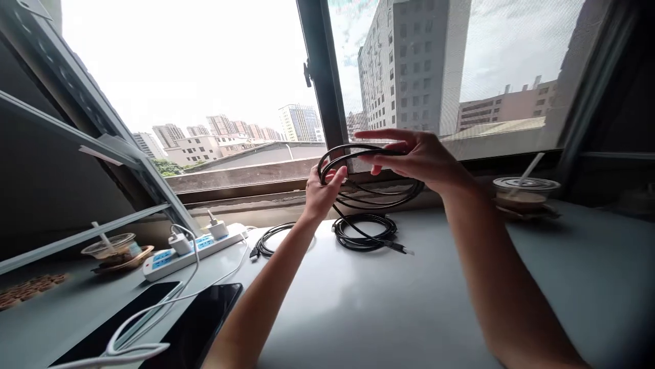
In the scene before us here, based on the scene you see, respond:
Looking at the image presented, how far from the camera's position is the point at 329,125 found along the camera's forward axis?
1.487 ft

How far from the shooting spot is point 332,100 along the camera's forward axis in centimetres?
43.6

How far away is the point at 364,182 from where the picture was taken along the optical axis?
1.815 feet

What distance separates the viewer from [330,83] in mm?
425

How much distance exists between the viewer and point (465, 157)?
4.031ft

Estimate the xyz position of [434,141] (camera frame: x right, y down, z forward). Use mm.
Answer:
(112, -60, 168)

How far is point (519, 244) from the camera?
1.246ft

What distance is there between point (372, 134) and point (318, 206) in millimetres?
144

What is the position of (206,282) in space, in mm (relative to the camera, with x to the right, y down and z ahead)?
(-267, 287, 357)

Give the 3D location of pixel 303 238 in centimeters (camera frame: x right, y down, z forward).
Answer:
(-3.2, 9.8, 22.4)

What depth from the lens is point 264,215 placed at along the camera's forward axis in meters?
0.568

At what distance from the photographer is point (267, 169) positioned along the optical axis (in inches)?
22.34

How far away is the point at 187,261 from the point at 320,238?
32.7 centimetres

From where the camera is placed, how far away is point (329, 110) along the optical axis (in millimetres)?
442
